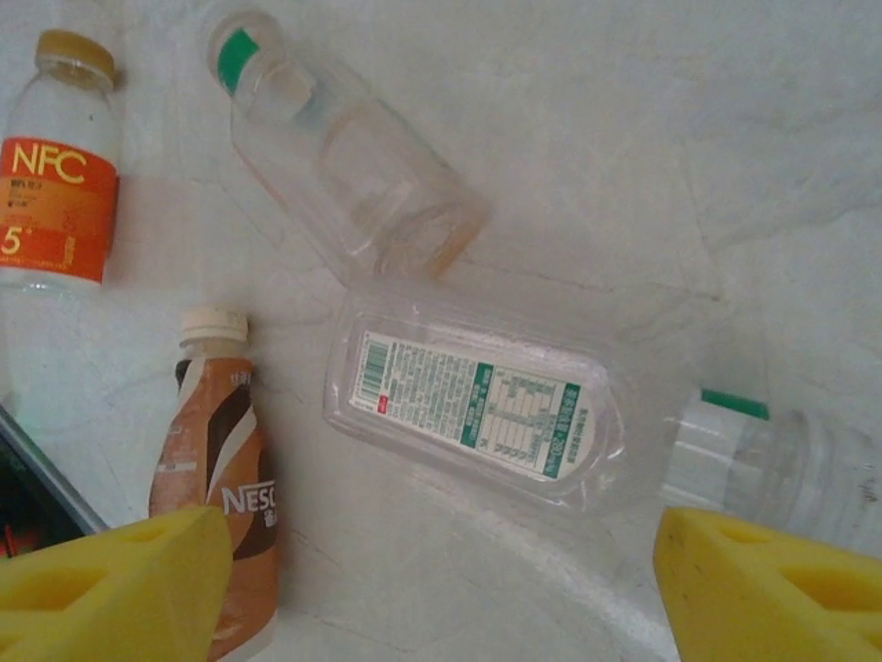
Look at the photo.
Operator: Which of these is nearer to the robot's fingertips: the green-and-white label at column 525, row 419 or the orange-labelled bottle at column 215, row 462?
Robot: the green-and-white label
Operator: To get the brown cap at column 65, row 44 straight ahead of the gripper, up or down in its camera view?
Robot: up
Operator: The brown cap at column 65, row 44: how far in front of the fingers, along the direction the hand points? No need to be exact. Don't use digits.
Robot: twenty-nine centimetres
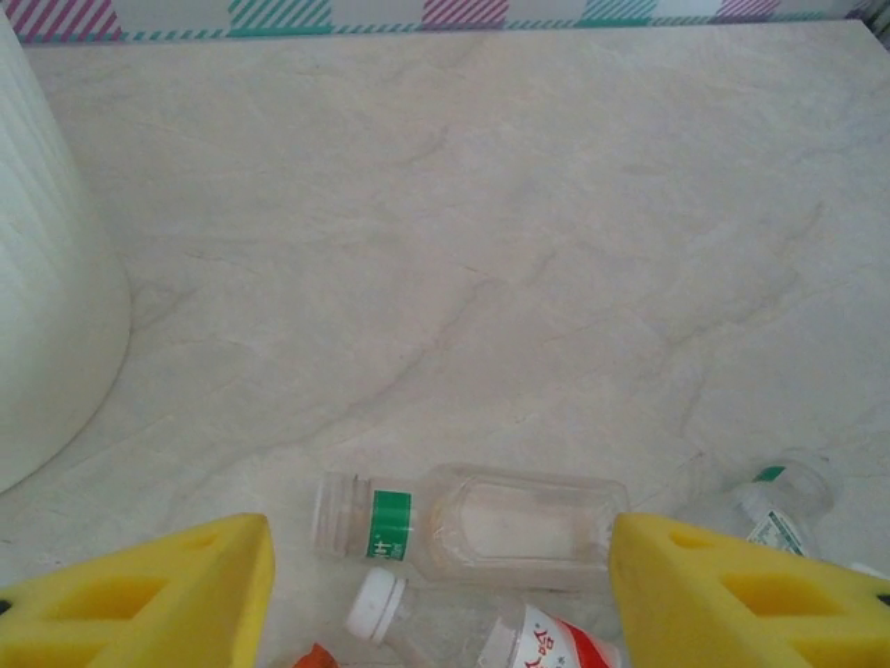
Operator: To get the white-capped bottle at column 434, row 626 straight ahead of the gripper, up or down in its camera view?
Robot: down
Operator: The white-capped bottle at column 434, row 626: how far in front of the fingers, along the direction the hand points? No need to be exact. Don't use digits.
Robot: thirteen centimetres
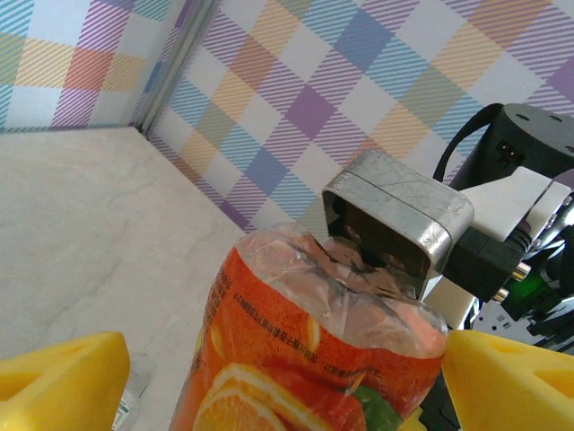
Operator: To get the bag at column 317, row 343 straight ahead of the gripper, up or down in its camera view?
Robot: up
